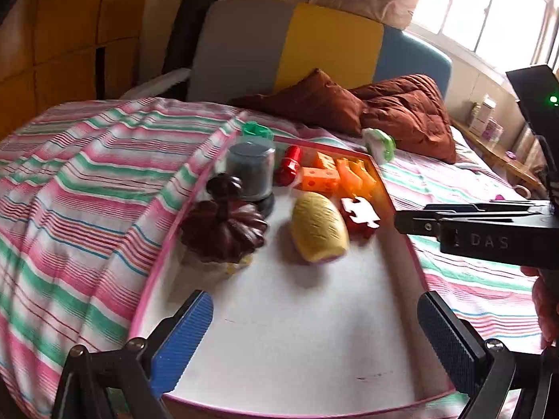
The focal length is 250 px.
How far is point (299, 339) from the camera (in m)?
0.148
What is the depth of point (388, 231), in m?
0.241
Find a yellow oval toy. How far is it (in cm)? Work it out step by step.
Pixel: (317, 226)
Endpoints: (291, 234), (342, 217)
Size in the image = √((342 - 291)² + (234 - 217)²) = 54 px
Physical size ≈ 4.5 cm
Distance = focal length × physical size / size in the image = 250 × 4.5 / 54 = 20.8 cm
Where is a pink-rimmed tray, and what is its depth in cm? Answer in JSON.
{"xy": [301, 339], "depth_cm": 14.8}
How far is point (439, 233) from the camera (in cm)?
11.6
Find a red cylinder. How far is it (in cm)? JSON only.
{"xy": [286, 172], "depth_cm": 25.9}
